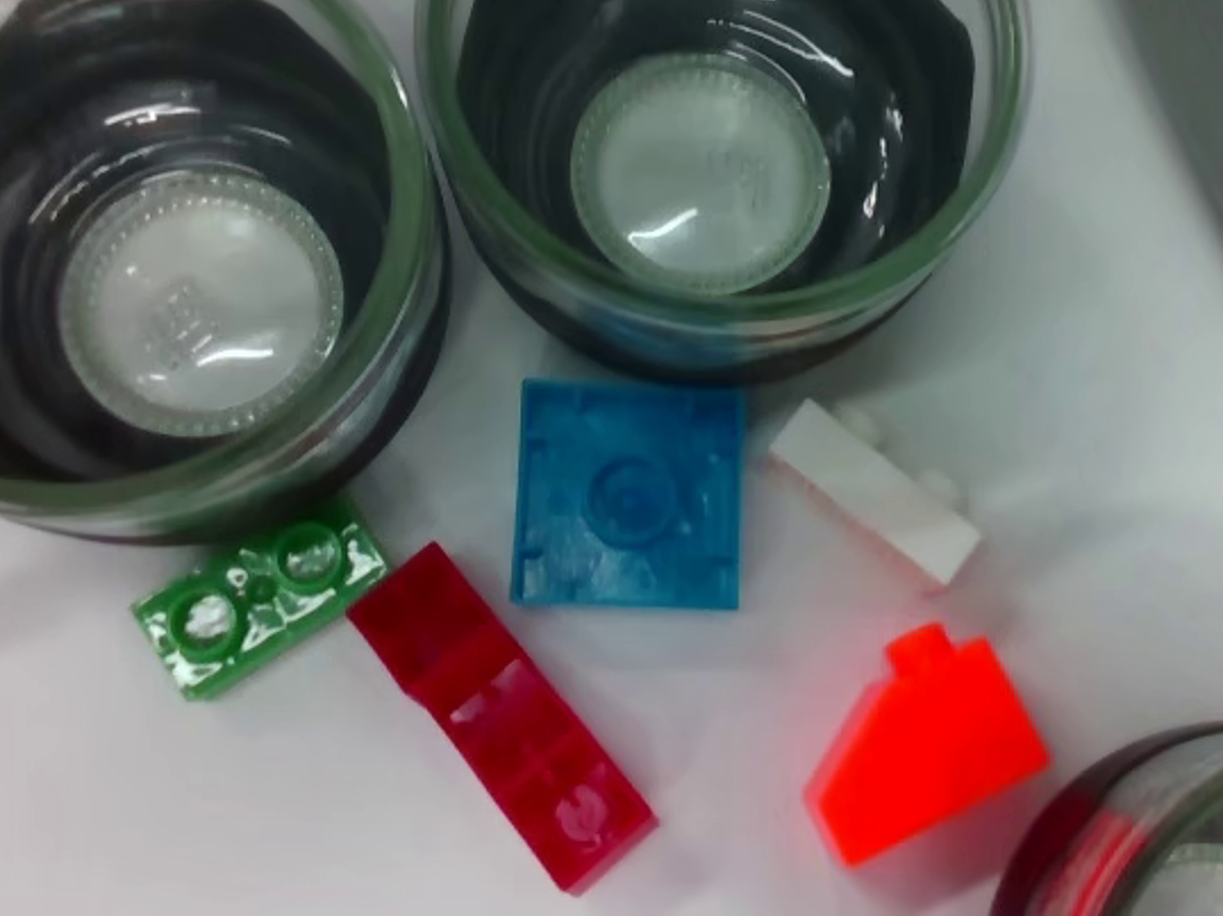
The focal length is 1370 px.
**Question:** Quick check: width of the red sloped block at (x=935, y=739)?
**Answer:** 1.9 centimeters.

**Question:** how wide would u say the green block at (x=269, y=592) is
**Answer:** 1.5 centimeters.

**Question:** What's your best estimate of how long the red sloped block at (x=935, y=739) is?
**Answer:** 3.1 centimeters.

